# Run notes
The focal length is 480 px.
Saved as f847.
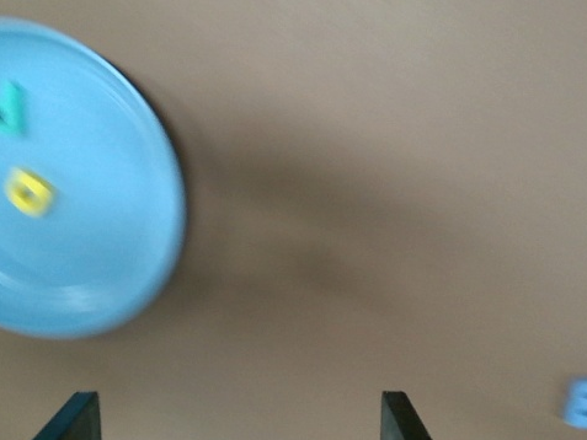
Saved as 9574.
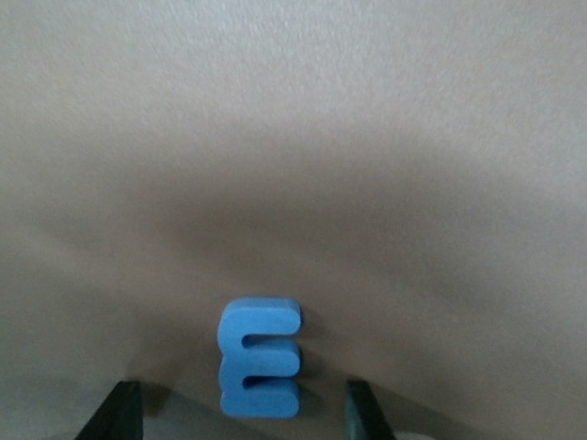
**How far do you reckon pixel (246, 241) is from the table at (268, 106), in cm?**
Somewhere around 3.9 cm.

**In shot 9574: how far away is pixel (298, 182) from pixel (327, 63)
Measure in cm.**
approx 3.3 cm

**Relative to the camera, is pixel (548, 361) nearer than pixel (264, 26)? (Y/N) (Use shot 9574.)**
N

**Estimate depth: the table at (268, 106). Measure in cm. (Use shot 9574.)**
Depth: 12.9 cm.

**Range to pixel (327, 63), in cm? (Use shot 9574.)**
12.6 cm.

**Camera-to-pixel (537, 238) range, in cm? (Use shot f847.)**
It's 30.6 cm away.

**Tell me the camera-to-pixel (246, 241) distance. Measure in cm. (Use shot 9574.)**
It's roughly 13.8 cm from the lens.

